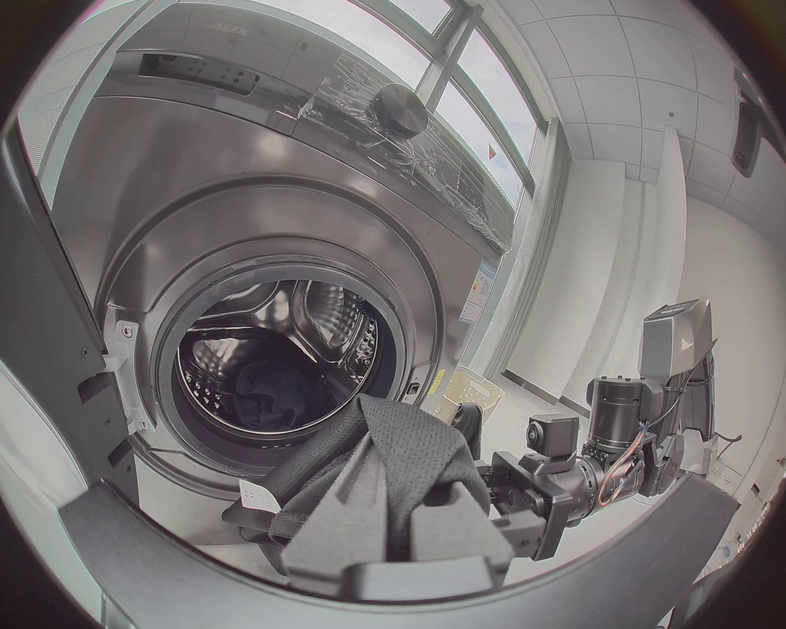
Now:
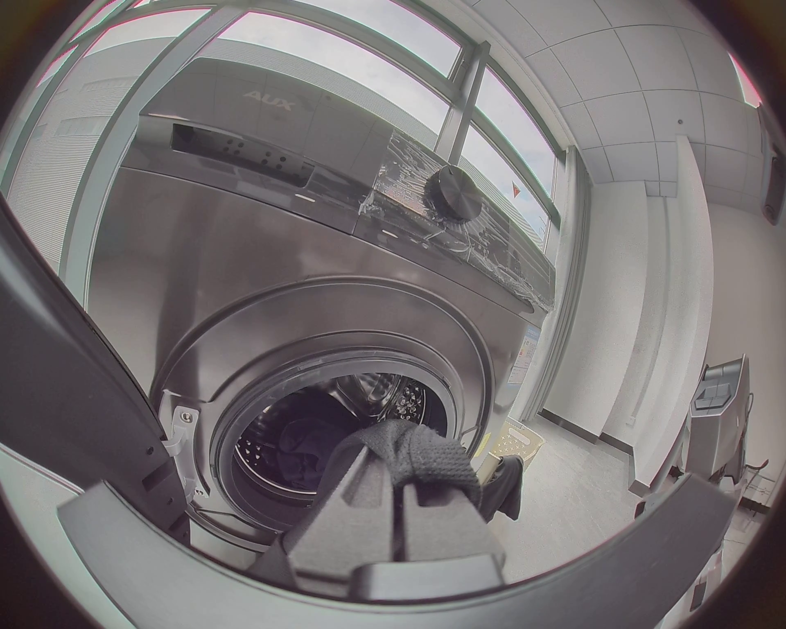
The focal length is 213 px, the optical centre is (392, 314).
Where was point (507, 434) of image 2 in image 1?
[468, 386]
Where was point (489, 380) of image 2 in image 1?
[440, 310]
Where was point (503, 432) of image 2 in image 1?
[464, 384]
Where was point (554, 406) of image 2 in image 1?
[516, 367]
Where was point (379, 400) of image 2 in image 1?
[339, 346]
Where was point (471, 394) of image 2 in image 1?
[422, 325]
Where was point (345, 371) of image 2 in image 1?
[280, 275]
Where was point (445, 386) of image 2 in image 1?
[391, 307]
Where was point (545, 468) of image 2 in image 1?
[505, 423]
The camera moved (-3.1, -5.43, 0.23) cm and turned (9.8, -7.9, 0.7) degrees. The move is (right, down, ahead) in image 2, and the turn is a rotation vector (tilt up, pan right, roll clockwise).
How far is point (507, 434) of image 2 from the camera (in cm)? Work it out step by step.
In image 1: (468, 386)
Lens distortion: too large to triangulate
Depth by eye: about 78.4 cm
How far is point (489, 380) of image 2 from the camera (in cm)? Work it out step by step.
In image 1: (440, 310)
Lens distortion: too large to triangulate
Depth by eye: about 29.7 cm
